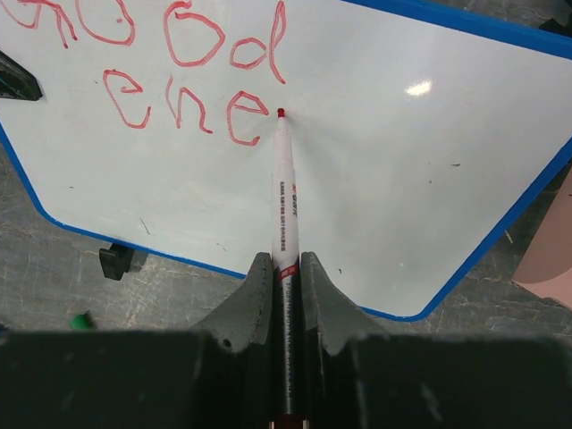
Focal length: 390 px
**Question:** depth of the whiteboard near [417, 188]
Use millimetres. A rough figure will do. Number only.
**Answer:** 191

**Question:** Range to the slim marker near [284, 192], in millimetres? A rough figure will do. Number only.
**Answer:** 152

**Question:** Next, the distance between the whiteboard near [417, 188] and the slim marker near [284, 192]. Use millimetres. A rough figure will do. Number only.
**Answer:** 77

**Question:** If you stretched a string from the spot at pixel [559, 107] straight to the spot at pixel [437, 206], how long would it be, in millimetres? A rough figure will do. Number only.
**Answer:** 69

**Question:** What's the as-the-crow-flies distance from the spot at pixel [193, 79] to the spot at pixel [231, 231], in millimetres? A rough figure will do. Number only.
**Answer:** 103

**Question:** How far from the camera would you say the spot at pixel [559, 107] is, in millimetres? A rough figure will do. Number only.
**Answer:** 147

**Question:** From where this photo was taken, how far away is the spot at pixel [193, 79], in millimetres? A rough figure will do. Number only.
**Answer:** 172

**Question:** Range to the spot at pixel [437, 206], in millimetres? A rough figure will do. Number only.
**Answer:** 197

